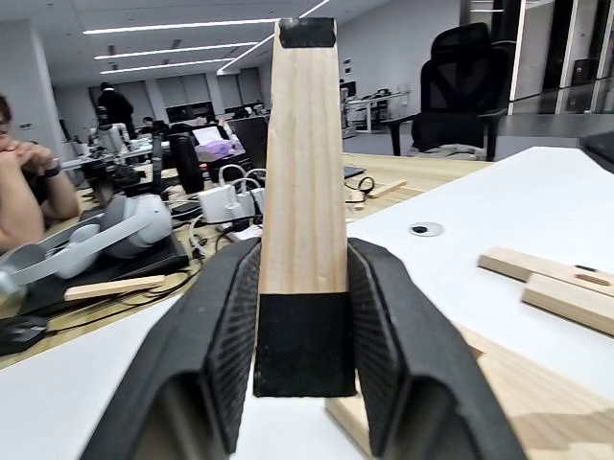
The point at (14, 273) — depth? No need to be exact. Approximately 485 millimetres
Based on this photo, what's the distance between the point at (301, 342) and the point at (14, 252)? No need to be exact. Approximately 691 millimetres
How far apart are the point at (54, 167) and the point at (594, 304) in real space, point to point? No need to be exact. Approximately 1251 millimetres
how far between the point at (372, 190) and the point at (14, 273)
No need to be exact. Approximately 806 millimetres
